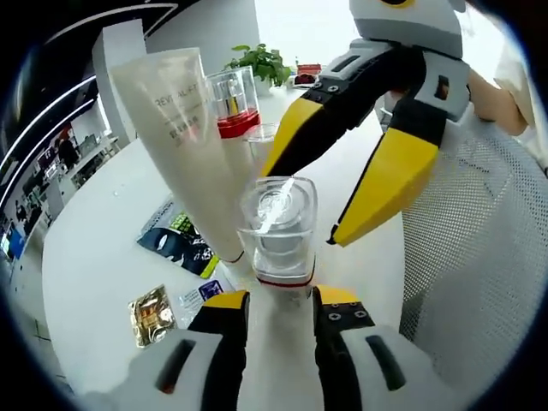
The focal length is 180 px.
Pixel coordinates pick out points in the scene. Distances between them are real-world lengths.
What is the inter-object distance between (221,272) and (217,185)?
0.10 m

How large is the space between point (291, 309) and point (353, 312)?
3.26 inches

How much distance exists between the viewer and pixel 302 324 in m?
0.13

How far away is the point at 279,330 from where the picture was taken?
0.13m

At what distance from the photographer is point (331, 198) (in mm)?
231

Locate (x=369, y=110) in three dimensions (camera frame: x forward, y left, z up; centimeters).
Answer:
(9.0, -5.6, 5.8)

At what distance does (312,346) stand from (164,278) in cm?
17.0

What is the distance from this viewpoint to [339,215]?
0.21 meters

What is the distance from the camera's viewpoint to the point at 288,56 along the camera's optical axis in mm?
1753

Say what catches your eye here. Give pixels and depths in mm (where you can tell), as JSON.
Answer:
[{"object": "dark flat packet", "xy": [176, 244], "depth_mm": 199}, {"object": "tall cream tube", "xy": [180, 128], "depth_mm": 74}, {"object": "gold sachet", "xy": [151, 312], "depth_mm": 133}, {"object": "small clear-capped bottle", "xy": [277, 235]}]

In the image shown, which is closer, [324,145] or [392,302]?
[324,145]

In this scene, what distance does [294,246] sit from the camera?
0.216 feet

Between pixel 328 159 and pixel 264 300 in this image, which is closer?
pixel 264 300

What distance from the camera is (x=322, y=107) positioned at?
74 millimetres

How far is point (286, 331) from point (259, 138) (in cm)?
14.9

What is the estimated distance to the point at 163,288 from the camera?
15.6 cm

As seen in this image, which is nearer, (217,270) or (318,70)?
(217,270)

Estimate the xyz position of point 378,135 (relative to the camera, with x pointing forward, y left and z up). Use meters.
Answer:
(0.366, -0.243, 0.167)
